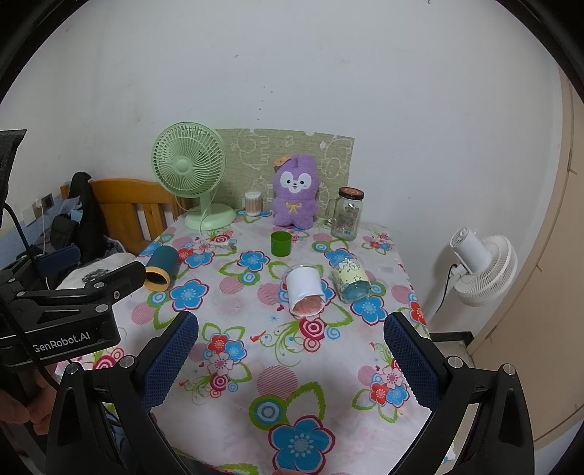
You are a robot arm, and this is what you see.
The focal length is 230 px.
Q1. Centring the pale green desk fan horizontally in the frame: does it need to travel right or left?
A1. right

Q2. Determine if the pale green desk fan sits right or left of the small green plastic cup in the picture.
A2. left

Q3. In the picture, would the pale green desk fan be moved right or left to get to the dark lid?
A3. right

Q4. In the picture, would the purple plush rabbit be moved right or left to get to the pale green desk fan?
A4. left

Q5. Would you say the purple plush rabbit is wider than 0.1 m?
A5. yep

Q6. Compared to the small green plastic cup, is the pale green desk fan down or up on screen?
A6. up

